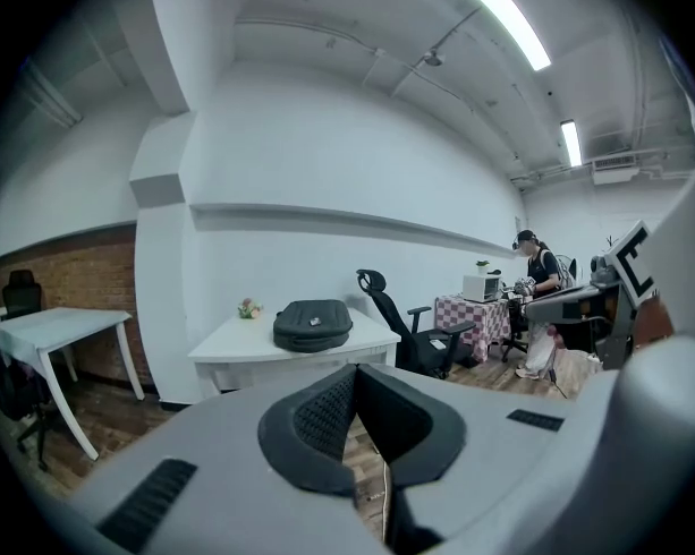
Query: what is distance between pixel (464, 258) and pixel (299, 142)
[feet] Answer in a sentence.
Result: They're about 7.5 feet apart.
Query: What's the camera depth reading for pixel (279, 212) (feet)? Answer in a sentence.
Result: Pixel (279, 212) sits about 4.0 feet away.
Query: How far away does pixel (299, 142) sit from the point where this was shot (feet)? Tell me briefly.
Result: 3.5 feet or so.
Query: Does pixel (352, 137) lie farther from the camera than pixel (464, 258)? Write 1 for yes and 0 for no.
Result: 0
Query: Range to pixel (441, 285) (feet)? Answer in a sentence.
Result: I'd estimate 6.1 feet.
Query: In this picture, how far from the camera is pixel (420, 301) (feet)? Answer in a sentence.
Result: It's 5.7 feet away.
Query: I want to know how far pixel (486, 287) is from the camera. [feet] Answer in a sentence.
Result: Pixel (486, 287) sits about 4.5 feet away.
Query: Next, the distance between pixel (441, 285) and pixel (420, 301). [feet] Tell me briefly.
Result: Around 1.3 feet, point to point.
